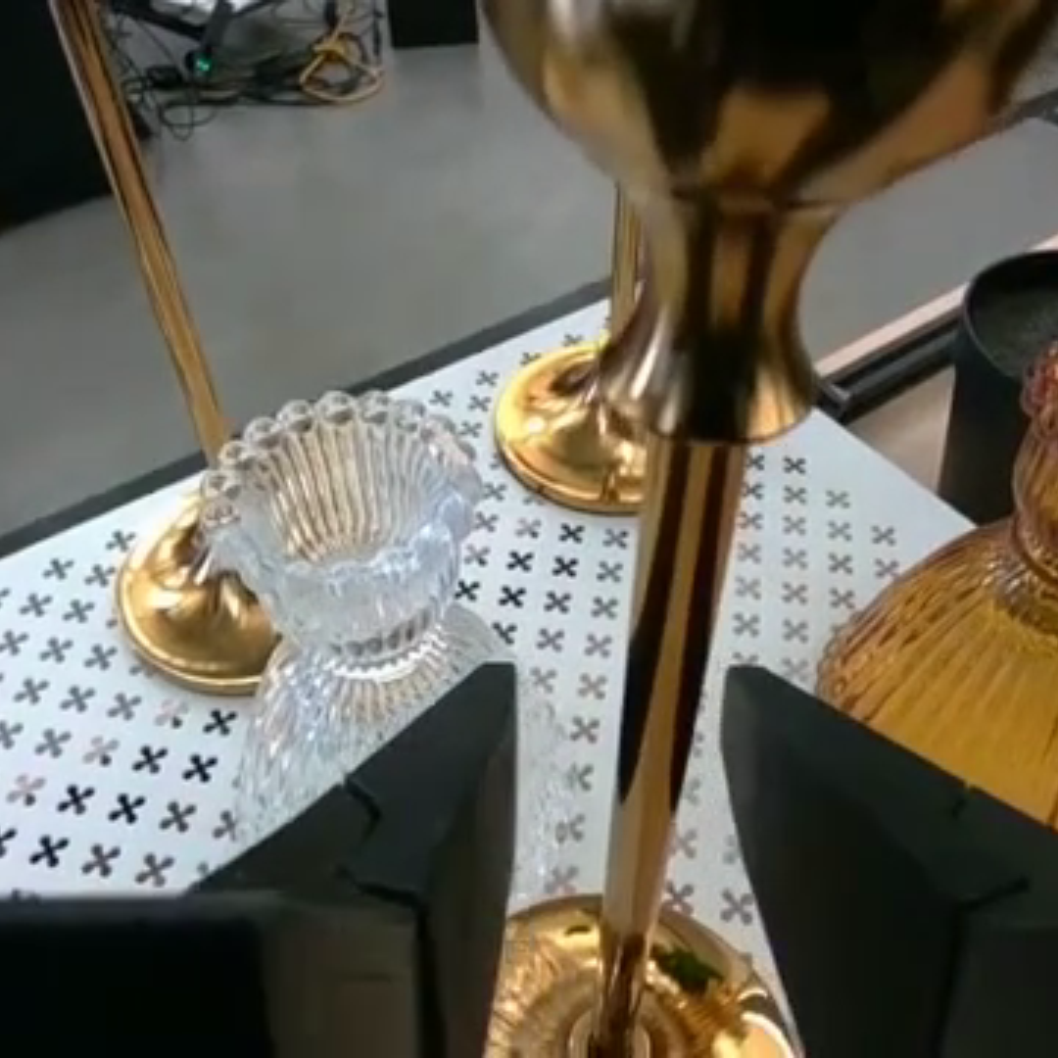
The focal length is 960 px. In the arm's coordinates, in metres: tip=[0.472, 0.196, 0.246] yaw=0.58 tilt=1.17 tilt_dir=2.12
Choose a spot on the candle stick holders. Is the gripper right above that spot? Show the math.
Candle stick holders: at (674, 559)
Spot straight below the gripper: (570, 981)
Gap right in the image ~ -0.002 m
Gap up in the image ~ -0.013 m (measured in the arm's xy plane; from this camera angle, the point appears above the landing spot)
Image right, in the arm's axes = (cos(yaw), sin(yaw)) = (cos(0.58), sin(0.58)) = (0.836, 0.548)
Image up, in the arm's axes = (-sin(yaw), cos(yaw)) = (-0.548, 0.836)
Move = gap right * image right + gap up * image up = -0.002 * (0.836, 0.548) + (-0.013) * (-0.548, 0.836) = (0.005, -0.012) m
Goal = tip + move = (0.472, 0.196) + (0.005, -0.012) = (0.477, 0.184) m
Length of the move = sqrt(0.005**2 + (-0.012)**2) = 0.013 m
Lined up (within 0.02 m)? 0.013 < 0.02, so yes
